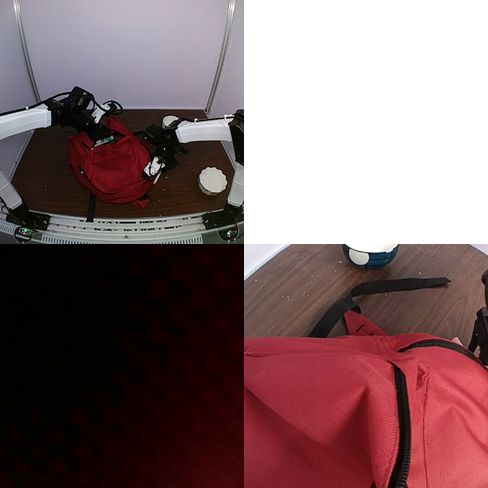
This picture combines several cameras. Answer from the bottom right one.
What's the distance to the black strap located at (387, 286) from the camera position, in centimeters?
36.9 centimeters
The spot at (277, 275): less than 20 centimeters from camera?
nope
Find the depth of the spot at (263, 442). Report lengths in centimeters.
16.5 centimeters
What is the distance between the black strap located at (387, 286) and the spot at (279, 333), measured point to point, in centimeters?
21.6 centimeters
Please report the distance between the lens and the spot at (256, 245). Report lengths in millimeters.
372 millimeters
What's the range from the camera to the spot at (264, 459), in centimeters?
15.8 centimeters
